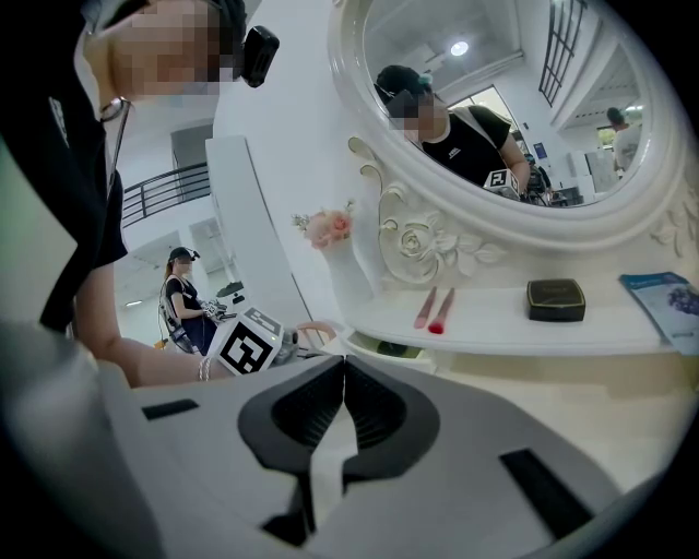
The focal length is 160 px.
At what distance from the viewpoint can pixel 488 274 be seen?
0.200m

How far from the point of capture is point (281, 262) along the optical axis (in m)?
0.913

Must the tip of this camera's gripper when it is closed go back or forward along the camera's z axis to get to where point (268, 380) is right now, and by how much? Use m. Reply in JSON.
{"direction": "back", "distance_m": 0.043}

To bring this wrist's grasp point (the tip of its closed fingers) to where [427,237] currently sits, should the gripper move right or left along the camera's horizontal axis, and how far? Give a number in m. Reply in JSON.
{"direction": "right", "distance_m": 0.134}

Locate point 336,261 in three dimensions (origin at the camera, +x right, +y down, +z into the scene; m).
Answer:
(-0.024, -0.031, 0.359)

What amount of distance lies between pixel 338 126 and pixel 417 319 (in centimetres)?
41.4

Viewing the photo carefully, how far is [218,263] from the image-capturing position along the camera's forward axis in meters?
3.021

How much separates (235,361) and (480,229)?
1.133 ft

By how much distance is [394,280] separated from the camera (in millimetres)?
340

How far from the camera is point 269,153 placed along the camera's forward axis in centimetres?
60.5

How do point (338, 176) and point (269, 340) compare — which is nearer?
point (269, 340)

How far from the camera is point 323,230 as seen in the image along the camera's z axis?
0.328 meters

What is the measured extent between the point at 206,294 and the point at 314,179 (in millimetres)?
2996

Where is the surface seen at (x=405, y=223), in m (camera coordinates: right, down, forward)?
(0.101, -0.091, 0.272)

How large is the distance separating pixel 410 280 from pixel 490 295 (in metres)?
0.146

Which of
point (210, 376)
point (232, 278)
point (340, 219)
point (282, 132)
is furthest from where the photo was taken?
point (232, 278)

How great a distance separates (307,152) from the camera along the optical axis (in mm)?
408

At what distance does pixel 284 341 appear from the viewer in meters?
0.216

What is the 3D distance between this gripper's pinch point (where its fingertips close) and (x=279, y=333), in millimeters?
122

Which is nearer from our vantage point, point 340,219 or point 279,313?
point 340,219

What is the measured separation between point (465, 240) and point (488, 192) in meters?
0.075

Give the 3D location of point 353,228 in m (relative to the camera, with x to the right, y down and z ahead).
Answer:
(0.014, -0.116, 0.397)

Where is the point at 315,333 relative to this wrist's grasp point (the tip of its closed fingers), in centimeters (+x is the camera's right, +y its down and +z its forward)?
(-16.4, 25.1, 72.1)

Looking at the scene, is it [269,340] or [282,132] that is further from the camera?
[282,132]

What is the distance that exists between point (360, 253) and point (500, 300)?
30.7cm

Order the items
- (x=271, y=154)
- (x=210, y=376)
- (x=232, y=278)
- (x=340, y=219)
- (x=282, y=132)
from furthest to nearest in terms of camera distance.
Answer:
(x=232, y=278), (x=271, y=154), (x=282, y=132), (x=340, y=219), (x=210, y=376)

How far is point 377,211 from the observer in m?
0.319
